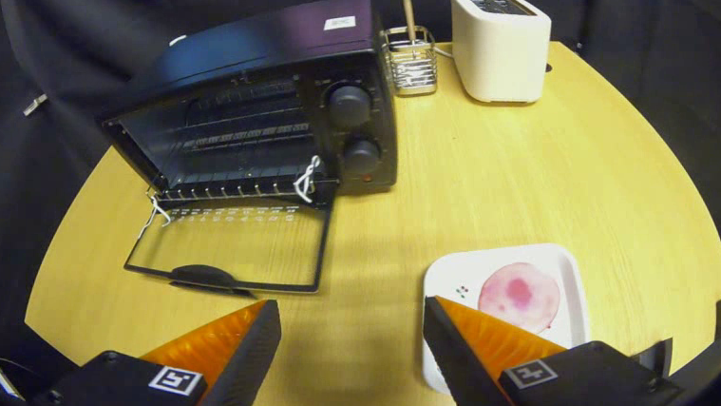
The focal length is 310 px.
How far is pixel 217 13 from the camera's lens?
1.929ft

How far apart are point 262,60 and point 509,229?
30.7cm

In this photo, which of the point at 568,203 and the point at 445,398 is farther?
the point at 568,203

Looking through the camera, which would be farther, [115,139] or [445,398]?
[115,139]

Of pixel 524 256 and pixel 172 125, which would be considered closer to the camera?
pixel 524 256

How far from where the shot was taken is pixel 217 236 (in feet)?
1.215

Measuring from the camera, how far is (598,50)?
654mm

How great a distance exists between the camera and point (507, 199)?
12.93 inches

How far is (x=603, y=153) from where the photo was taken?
331 mm

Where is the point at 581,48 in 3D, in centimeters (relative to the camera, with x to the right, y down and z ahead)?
(75.4, -56.9, 71.5)

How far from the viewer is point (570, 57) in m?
0.489

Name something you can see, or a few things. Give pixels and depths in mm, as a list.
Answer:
- white toaster [499, 47]: 340 mm
- white square plate [573, 280]: 246 mm
- round pink food [520, 297]: 258 mm
- black toaster oven [269, 109]: 404 mm
- round wooden bench [497, 165]: 360 mm

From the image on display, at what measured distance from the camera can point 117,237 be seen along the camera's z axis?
0.416 m

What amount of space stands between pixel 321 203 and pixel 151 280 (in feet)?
0.924

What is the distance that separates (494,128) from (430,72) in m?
0.157

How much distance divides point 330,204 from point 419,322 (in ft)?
0.532

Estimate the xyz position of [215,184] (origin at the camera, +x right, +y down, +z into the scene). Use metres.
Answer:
(-0.174, -0.022, 0.344)

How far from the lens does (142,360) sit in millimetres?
70
